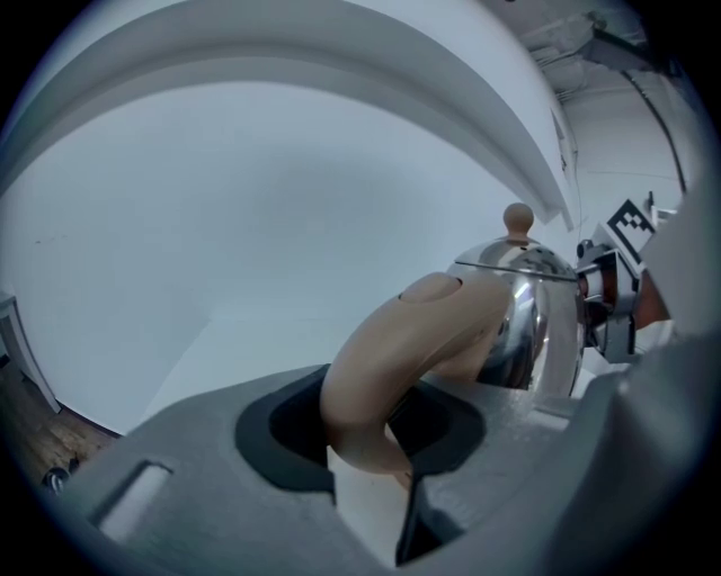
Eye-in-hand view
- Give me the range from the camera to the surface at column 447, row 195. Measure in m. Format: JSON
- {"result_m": 0.419}
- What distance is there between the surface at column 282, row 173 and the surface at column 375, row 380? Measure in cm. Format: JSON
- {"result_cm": 36.7}
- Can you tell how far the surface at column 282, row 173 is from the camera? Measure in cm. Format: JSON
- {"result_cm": 27.5}
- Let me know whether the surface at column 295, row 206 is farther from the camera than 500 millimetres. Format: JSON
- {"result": false}
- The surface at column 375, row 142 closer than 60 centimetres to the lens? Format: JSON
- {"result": true}
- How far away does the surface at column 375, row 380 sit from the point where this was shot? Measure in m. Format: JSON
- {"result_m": 0.065}
